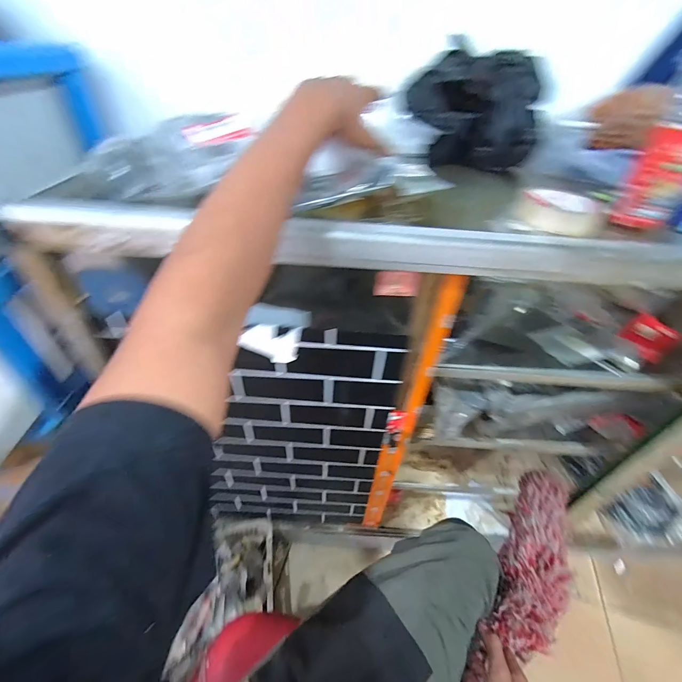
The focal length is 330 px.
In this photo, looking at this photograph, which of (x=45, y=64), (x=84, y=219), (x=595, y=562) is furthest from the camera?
(x=595, y=562)

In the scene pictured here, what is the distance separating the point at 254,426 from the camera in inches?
24.56

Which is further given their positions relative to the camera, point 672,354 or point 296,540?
point 296,540

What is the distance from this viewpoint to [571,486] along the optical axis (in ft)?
2.73

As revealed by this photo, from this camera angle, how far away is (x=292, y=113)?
0.952 ft

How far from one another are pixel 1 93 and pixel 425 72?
602 millimetres

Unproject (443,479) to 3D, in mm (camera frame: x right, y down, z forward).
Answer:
(334, 452, 1065)

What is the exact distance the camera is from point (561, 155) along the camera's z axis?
541 mm

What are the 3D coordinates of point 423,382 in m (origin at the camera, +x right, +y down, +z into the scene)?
(0.131, 0.066, 0.517)

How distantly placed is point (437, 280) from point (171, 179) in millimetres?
333

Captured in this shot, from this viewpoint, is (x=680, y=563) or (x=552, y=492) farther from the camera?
(x=680, y=563)

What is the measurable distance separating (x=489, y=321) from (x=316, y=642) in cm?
59.3

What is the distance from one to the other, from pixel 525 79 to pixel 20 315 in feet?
2.57

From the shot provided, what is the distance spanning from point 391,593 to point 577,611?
2.703 feet

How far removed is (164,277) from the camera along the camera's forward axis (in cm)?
20.7

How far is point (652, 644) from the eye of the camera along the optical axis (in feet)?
2.77

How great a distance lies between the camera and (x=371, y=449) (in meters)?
0.66

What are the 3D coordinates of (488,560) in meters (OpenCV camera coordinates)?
(0.221, 0.329, 0.490)

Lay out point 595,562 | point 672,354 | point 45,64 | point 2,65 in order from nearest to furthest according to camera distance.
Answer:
1. point 2,65
2. point 45,64
3. point 672,354
4. point 595,562

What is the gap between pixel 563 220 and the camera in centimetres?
38.1

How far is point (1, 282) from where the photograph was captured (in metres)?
0.41

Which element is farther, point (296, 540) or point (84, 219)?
point (296, 540)

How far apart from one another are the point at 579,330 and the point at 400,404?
14.47 inches
